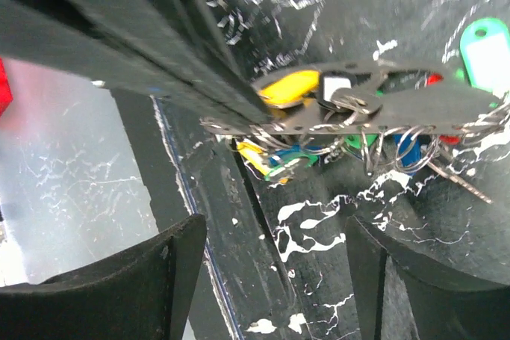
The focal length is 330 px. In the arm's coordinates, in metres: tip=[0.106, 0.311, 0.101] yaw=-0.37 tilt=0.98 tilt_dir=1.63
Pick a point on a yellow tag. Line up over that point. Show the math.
Yellow tag: at (282, 95)
Where the gripper would land: (342, 206)
Offset right in the picture ≈ -0.008 m
Offset up in the picture ≈ 0.062 m
Picture right, in the arm's axes = (cos(yaw), sin(yaw)) = (cos(-0.37), sin(-0.37)) = (0.932, -0.362)
Picture up, in the arm's axes = (-sin(yaw), cos(yaw)) = (0.362, 0.932)
Move = offset right × picture right + offset up × picture up = -0.008 × (0.932, -0.362) + 0.062 × (0.362, 0.932) = (0.015, 0.061) m
Goal = tip + move = (0.106, 0.311) + (0.015, 0.061) = (0.121, 0.372) m
Distance to move = √(0.015² + 0.061²) = 0.063 m
Lined up to begin with (within 0.02 m)? 0.063 ≥ 0.02, so no
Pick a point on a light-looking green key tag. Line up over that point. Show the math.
Light-looking green key tag: at (487, 48)
Where the gripper would land: (342, 206)
Offset right in the picture ≈ 0.085 m
Offset up in the picture ≈ 0.088 m
Picture right, in the arm's axes = (cos(yaw), sin(yaw)) = (cos(-0.37), sin(-0.37)) = (0.932, -0.362)
Picture up, in the arm's axes = (-sin(yaw), cos(yaw)) = (0.362, 0.932)
Move = offset right × picture right + offset up × picture up = 0.085 × (0.932, -0.362) + 0.088 × (0.362, 0.932) = (0.111, 0.051) m
Goal = tip + move = (0.106, 0.311) + (0.111, 0.051) = (0.217, 0.362) m
Distance to move = √(0.111² + 0.051²) = 0.122 m
Lined up to begin with (within 0.02 m)? 0.122 ≥ 0.02, so no
